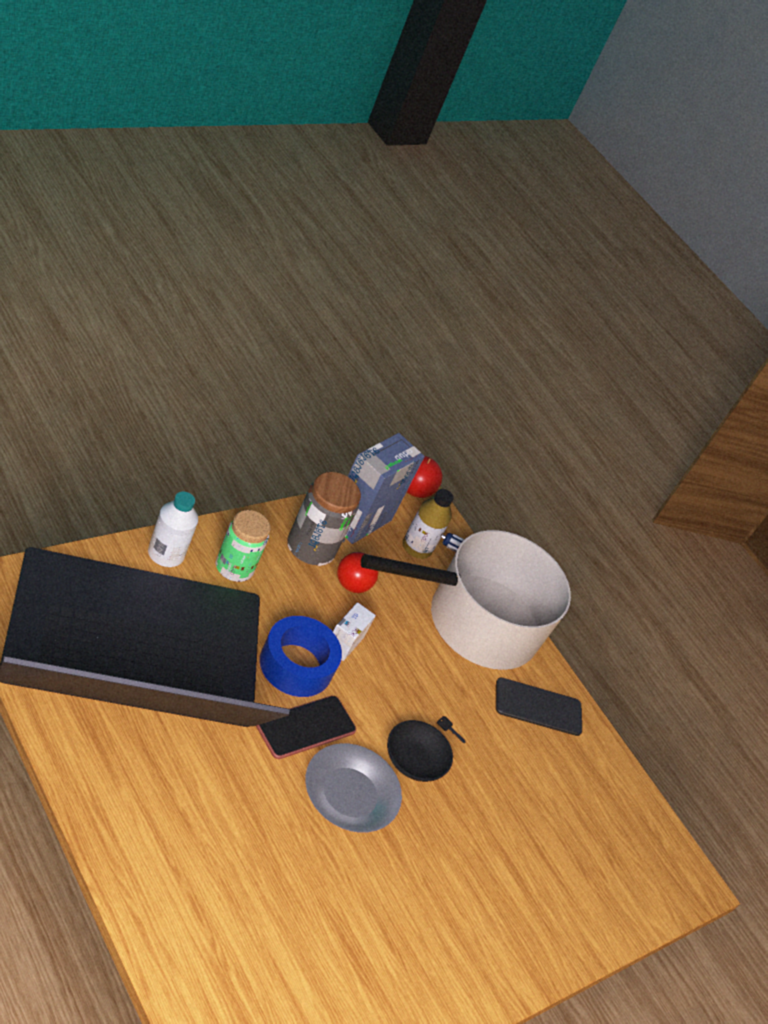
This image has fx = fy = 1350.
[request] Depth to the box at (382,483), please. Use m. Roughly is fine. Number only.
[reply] 2.1
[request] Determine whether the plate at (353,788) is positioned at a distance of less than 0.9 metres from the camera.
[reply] no
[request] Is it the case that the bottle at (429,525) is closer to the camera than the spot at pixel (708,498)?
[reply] yes
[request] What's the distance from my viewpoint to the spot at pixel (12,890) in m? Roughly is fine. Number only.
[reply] 2.5
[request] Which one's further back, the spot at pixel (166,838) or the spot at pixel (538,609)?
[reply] spot at pixel (538,609)
